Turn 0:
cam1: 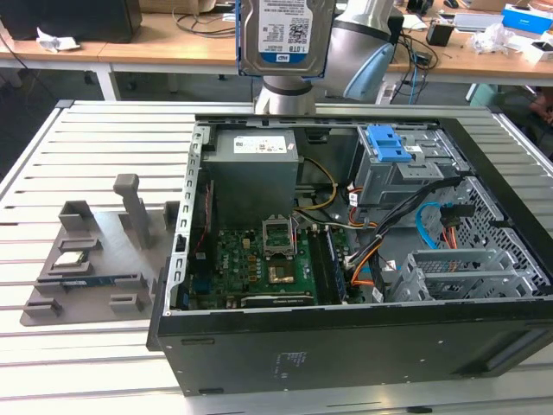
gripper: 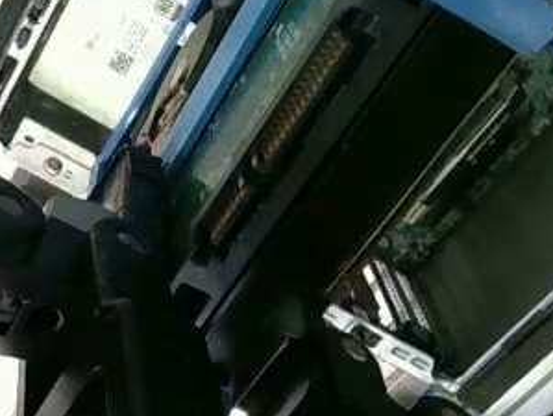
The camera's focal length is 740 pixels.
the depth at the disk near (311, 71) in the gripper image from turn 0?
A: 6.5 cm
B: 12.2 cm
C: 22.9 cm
B

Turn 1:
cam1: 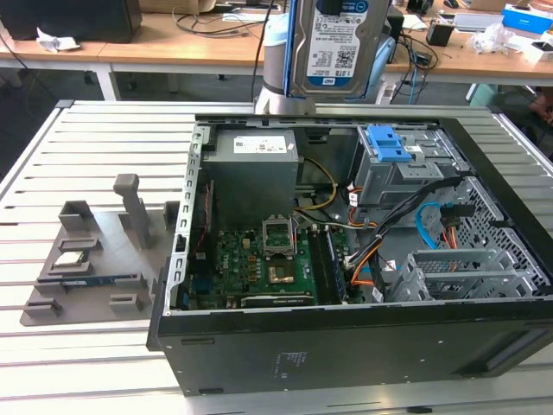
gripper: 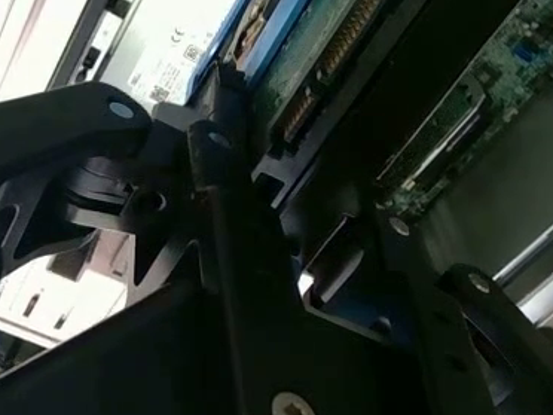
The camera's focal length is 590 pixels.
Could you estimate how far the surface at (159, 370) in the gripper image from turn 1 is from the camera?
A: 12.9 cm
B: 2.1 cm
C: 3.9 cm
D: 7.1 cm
D

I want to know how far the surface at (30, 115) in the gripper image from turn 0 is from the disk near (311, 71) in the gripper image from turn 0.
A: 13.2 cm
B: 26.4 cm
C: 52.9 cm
B

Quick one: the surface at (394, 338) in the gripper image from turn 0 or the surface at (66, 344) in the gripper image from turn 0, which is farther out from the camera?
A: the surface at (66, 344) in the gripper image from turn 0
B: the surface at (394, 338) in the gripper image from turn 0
B

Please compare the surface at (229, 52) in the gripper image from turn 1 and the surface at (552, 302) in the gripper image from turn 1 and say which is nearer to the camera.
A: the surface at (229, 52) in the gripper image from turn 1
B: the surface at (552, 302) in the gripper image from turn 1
A

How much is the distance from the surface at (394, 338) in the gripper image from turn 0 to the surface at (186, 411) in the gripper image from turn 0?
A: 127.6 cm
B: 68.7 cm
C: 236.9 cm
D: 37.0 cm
D

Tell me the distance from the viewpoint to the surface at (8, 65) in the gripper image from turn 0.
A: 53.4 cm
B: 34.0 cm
B

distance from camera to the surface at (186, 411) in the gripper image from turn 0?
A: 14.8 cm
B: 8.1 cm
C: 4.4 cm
B

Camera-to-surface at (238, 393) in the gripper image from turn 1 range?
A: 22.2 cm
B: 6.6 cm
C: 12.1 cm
B

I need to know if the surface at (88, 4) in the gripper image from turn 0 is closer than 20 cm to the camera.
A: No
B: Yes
A

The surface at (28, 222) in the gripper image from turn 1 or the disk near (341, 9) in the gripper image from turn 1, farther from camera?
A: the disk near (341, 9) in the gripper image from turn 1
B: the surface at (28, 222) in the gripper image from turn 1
A

